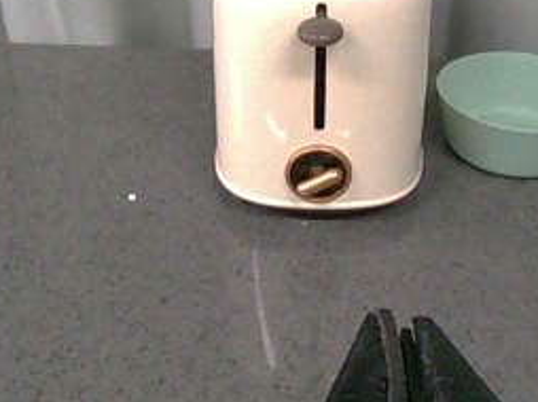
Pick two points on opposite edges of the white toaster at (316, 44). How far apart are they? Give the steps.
True size ≈ 12.0 cm
Endpoints: (214, 44), (426, 44)
Size in pixels = 426 - 214 = 212 px
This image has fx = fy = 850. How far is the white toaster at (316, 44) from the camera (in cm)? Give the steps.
Depth = focal length · true size / size in pixels = 850 · 12.0 / 212 = 48.1 cm
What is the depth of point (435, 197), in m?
0.565
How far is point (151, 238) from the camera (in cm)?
52.0
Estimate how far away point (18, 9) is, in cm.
74.9
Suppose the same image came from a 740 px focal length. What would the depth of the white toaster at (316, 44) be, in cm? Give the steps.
Depth = focal length · true size / size in pixels = 740 · 12.0 / 212 = 41.9 cm
